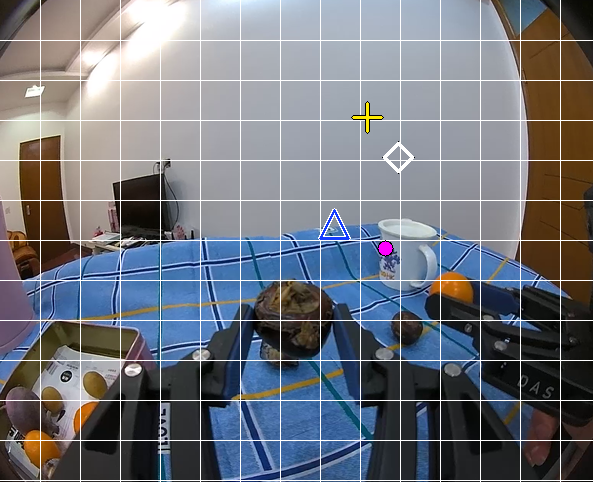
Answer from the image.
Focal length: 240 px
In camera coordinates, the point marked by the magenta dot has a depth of 34.5 cm.
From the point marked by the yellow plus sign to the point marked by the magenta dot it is 104.1 cm.
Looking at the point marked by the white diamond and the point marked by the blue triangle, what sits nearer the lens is the point marked by the white diamond.
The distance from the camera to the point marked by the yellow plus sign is 109.5 cm.
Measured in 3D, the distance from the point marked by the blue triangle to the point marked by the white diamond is 52.6 cm.
